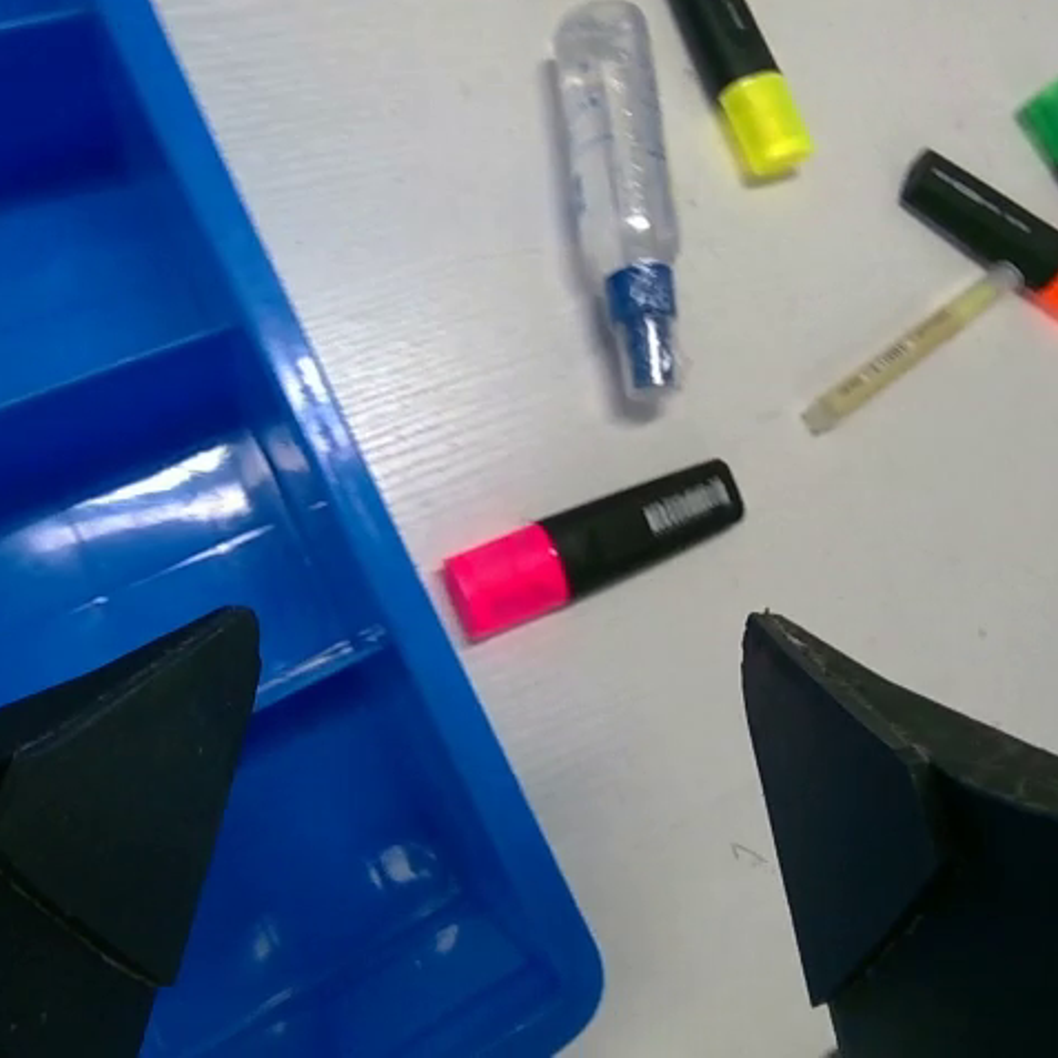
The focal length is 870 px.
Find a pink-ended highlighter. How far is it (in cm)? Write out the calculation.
Pixel: (531, 571)
Edge pixels: (578, 506), (610, 582)
Apparent size = sqrt((610 - 578)^2 + (582 - 506)^2) = 82 px
True size: about 2.6 cm
Distance = focal length * true size / apparent size = 870 * 2.6 / 82 = 27.6 cm
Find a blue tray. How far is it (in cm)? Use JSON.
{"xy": [92, 442], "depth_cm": 22.5}
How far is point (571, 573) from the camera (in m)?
0.269
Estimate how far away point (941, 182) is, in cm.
34.3
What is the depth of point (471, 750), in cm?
18.3
